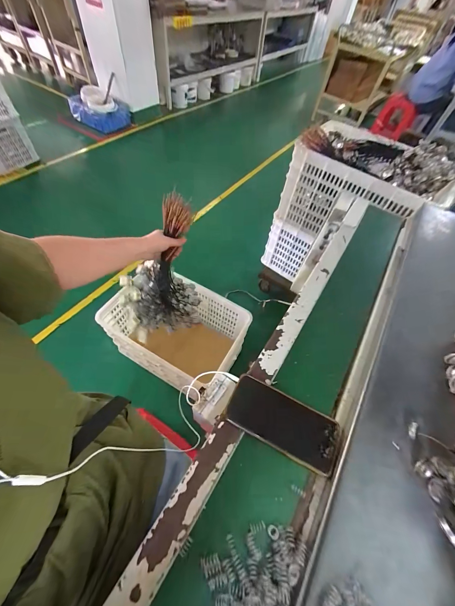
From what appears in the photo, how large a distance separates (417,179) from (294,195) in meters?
0.41

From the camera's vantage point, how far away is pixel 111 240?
0.47 metres

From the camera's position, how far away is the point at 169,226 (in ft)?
1.94

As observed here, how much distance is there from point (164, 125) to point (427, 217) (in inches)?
86.09

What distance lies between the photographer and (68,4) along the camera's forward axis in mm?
1370

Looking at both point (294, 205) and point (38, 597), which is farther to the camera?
point (294, 205)

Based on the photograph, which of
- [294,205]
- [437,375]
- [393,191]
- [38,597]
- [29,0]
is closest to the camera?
[38,597]

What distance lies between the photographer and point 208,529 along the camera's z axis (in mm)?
291

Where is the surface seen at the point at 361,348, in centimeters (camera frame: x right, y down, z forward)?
(25.7, 8.8, 45.3)

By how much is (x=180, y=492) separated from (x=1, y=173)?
213.5cm

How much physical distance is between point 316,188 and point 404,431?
851mm

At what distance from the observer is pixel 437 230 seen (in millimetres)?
683

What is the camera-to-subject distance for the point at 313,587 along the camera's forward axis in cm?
24.5

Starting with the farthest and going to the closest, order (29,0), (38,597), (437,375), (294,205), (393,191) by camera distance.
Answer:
1. (29,0)
2. (294,205)
3. (393,191)
4. (437,375)
5. (38,597)

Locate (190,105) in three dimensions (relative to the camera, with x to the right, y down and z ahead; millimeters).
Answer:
(-361, -1910, 2271)

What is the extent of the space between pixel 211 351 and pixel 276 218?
2.372ft

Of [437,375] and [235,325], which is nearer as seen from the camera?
[437,375]

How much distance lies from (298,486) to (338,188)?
3.008 ft

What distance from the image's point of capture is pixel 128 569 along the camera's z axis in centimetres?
26.2

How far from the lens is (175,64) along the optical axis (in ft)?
6.68

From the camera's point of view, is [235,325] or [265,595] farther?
[235,325]

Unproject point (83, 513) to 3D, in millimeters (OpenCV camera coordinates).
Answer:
(-167, 244, 272)

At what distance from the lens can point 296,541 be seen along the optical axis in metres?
0.28
